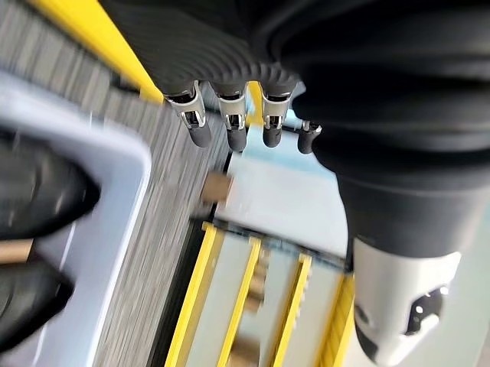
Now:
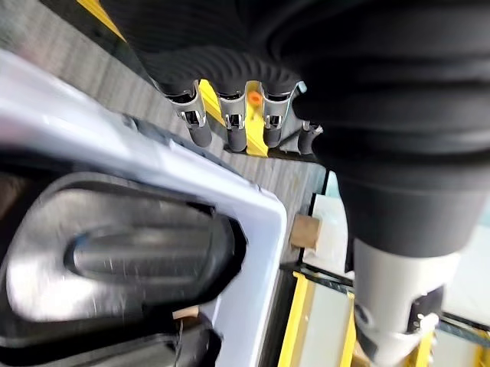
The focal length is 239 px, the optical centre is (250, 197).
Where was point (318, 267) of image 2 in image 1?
[229, 219]
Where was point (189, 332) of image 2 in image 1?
[11, 269]
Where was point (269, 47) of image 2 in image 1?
on the gripper
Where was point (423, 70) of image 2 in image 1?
on the gripper
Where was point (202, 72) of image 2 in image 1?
on the gripper
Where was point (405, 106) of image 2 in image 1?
on the gripper
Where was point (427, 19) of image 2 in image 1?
on the gripper
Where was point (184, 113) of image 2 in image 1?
on the gripper
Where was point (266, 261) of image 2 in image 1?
[127, 196]
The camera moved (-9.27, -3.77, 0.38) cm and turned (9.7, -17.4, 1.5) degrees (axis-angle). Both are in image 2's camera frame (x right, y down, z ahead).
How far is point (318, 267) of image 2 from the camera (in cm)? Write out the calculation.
Same point in image 1: (229, 219)
Lens distortion: small
With the camera's turn undone = (229, 219) rotated by (-9.7, 17.4, -1.5) degrees = (304, 262)
Disparity in x = 304 - 318 = -14 px
Pixels from centre = 304 - 250 = 54 px
Depth = (focal length * move right - pixels from centre * move ahead) / disparity = (239 * (-9.27) - 54 * 0.38) / (-14) = (-2215.53 - 20.52) / (-14) = -2236.05 / (-14) = 159.7 cm
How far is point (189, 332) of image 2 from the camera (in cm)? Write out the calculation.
Same point in image 1: (11, 269)
Lens distortion: small
With the camera's turn undone = (11, 269) rotated by (-9.7, 17.4, -1.5) degrees = (118, 300)
Disparity in x = 118 - 189 = -71 px
Pixels from centre = 118 - 250 = -132 px
Depth = (focal length * move right - pixels from centre * move ahead) / disparity = (239 * (-9.27) - (-132) * 0.38) / (-71) = (-2215.53 - (-50.16)) / (-71) = -2165.37 / (-71) = 30.5 cm
